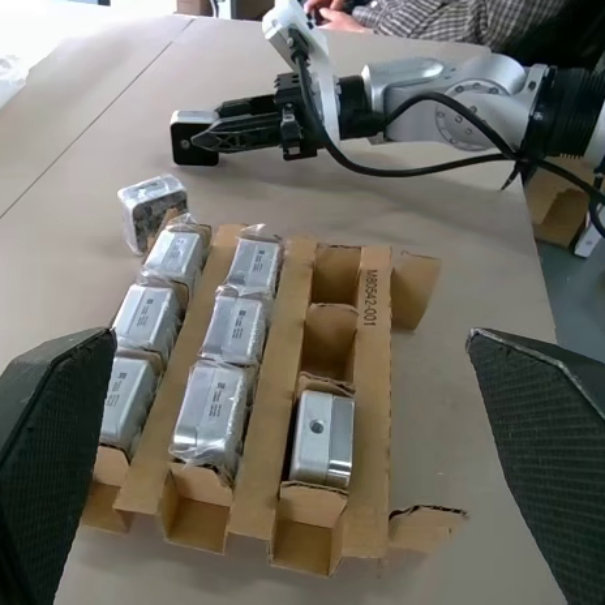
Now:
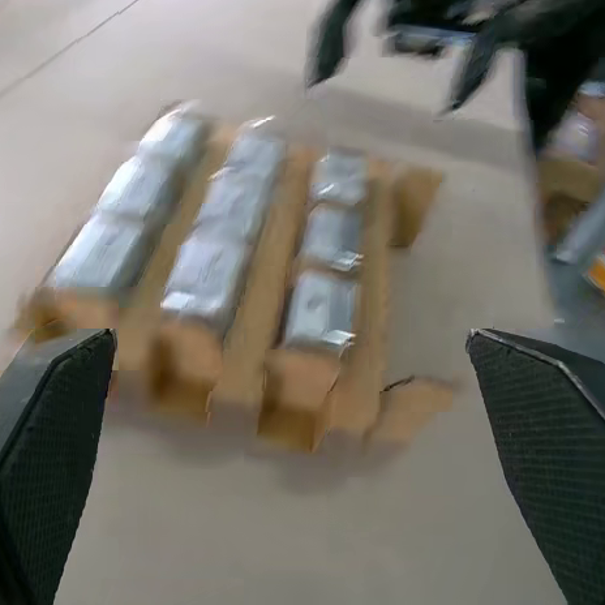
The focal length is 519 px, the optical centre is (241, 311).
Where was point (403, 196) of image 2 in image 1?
[404, 281]
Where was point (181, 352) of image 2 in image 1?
[195, 486]
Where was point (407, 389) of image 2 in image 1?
[415, 516]
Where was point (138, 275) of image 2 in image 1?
[149, 408]
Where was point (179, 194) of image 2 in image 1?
[183, 312]
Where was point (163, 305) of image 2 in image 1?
[174, 446]
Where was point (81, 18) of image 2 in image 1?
[81, 112]
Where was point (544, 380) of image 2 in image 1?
on the gripper
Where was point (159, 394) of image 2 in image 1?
[178, 524]
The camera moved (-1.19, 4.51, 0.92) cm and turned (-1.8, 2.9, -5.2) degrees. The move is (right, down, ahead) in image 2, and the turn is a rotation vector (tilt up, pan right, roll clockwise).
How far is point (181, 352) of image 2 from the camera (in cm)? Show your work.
Match in image 1: (195, 486)
Lens distortion: small
Corrected for the turn = (195, 486) rotated by (1.8, -2.9, 5.2) degrees = (154, 463)
Shift in y = 463 - 352 = 111 px
Pixels from centre = 463 - 311 = 152 px
Depth = (focal length * move down - pixels from centre * move ahead) / shift = (519 * 4.51 - 152 * 0.92) / 111 = (2340.69 - 139.84) / 111 = 2200.85 / 111 = 19.8 cm
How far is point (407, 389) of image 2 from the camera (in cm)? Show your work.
Match in image 1: (415, 516)
Lens distortion: small
Corrected for the turn = (415, 516) rotated by (1.8, -2.9, 5.2) degrees = (366, 508)
Shift in y = 508 - 389 = 119 px
Pixels from centre = 508 - 311 = 197 px
Depth = (focal length * move down - pixels from centre * move ahead) / shift = (519 * 4.51 - 197 * 0.92) / 119 = (2340.69 - 181.24) / 119 = 2159.45 / 119 = 18.1 cm
